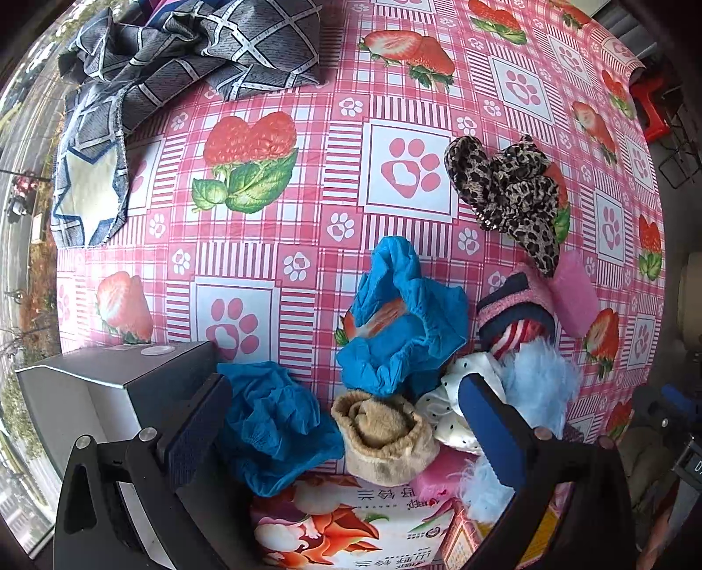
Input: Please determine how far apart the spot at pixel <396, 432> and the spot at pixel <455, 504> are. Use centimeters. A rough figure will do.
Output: ~10 centimeters
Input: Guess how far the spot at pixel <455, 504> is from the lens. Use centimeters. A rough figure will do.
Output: ~15 centimeters
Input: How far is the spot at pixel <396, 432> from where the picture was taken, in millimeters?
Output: ~135 millimeters
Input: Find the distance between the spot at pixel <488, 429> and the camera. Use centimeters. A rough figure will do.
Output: ~7 centimeters
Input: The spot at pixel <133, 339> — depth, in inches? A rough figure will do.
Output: ~7 inches
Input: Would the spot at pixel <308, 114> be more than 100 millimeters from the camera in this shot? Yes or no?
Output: yes
